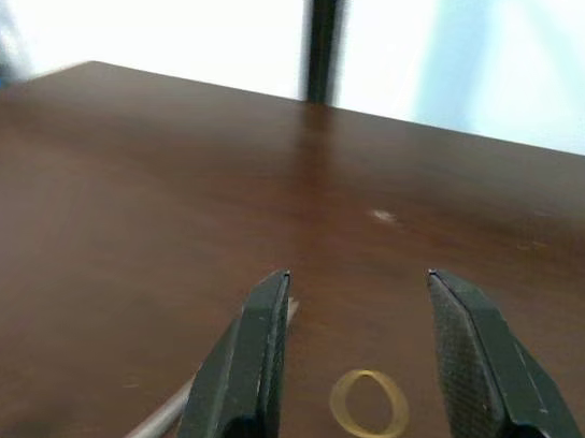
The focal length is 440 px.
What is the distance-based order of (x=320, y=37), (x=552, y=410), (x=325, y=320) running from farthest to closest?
(x=320, y=37), (x=325, y=320), (x=552, y=410)

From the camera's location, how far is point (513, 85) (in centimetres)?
75.5

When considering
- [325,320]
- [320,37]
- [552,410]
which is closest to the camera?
[552,410]

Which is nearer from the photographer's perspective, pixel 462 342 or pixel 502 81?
pixel 462 342

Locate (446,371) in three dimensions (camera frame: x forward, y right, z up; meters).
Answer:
(0.091, 0.033, -0.033)

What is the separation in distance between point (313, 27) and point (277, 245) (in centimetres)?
45.5

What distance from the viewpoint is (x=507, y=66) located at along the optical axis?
2.437 feet

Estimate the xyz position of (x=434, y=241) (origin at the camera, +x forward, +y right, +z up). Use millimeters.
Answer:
(343, 115, -18)

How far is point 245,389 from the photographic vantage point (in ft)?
0.230

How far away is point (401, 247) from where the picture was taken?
334 mm

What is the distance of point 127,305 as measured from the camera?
0.881 feet

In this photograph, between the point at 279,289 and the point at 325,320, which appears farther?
the point at 325,320

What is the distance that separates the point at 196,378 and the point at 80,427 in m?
0.162

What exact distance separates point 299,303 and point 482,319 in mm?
202

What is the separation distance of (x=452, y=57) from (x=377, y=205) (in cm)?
51.4

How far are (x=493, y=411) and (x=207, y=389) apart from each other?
0.047 m

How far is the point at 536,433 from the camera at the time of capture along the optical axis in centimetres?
6.2

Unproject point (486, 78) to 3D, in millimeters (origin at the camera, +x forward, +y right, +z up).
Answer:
(765, 349, 252)

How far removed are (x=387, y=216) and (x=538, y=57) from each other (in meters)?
0.555

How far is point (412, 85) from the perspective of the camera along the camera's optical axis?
2.672 feet

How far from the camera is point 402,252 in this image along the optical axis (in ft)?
1.079

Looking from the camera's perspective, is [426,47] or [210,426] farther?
[426,47]

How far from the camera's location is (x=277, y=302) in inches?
3.48
